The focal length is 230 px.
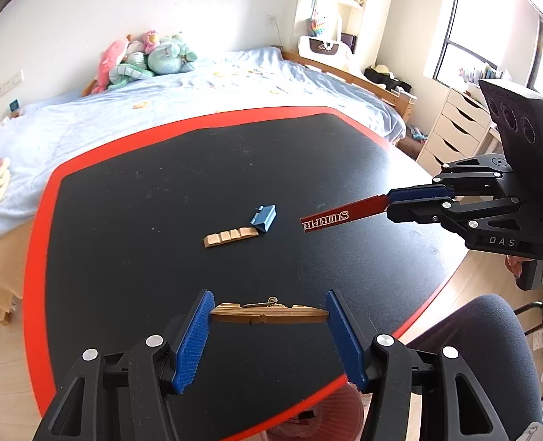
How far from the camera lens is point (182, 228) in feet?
0.835

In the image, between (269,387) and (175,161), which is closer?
(269,387)

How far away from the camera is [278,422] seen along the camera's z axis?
0.134 meters

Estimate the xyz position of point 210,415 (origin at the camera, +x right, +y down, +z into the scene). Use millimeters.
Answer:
(-48, 152, 132)

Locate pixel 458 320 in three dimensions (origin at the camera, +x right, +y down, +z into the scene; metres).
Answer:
(0.270, 0.137, 0.233)

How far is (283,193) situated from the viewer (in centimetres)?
31.3

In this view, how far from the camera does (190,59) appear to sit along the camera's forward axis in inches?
39.21

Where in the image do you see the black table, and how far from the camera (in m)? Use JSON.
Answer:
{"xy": [190, 170], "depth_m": 0.329}

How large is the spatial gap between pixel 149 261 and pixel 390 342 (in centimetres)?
23.1

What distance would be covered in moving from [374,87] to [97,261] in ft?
3.896

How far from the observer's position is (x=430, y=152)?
1.276 metres

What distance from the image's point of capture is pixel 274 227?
271 mm

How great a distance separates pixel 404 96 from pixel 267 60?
89.5cm

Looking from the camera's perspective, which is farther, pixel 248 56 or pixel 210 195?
pixel 248 56

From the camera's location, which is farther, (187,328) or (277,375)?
(277,375)

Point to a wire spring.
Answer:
(272,301)

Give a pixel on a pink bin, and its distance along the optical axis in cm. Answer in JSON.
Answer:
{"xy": [316, 424], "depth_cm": 42.6}

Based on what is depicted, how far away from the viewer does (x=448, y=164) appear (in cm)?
17.2

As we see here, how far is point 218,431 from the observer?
123mm

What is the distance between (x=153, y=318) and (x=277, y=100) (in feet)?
2.578
